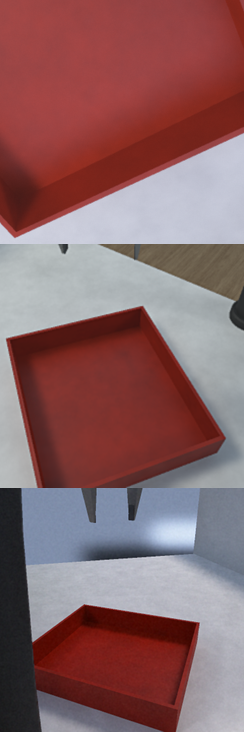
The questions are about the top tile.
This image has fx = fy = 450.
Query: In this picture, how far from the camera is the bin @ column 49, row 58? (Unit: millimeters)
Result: 374
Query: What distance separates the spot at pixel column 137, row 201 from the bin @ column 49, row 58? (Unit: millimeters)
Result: 186
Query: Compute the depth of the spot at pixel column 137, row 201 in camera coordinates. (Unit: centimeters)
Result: 47.2
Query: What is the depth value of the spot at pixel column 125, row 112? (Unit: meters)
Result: 0.411
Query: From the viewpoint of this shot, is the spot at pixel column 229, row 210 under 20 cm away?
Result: no
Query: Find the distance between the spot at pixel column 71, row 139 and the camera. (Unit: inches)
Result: 16.5
